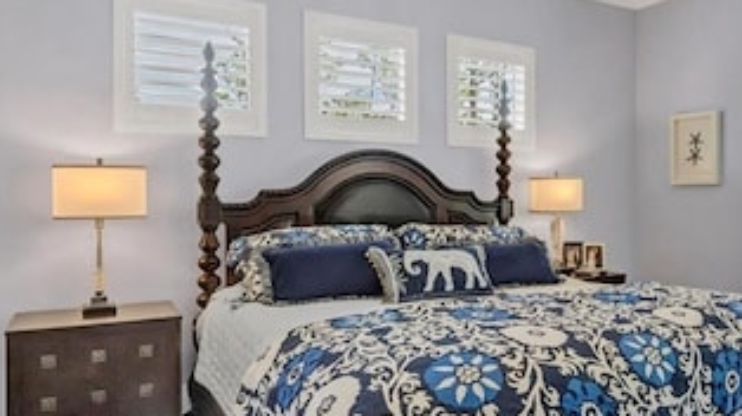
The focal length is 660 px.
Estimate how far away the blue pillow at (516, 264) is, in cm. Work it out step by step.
Edges: (485, 262), (551, 262)
Actual span ~ 35.6 cm
Span in the image = 551 - 485 = 66 px
Depth = focal length * actual span / span in the image = 660 * 35.6 / 66 = 356.0 cm
